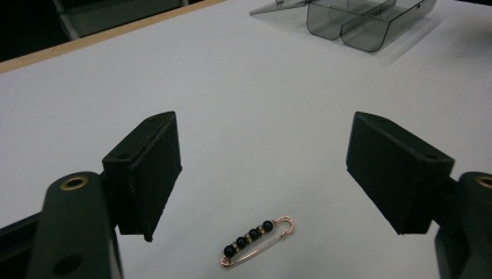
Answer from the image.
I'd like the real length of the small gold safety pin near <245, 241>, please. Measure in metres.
0.056 m.

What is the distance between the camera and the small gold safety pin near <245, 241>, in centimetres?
16.6 cm.

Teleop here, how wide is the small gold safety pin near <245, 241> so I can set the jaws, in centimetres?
1.5 cm.

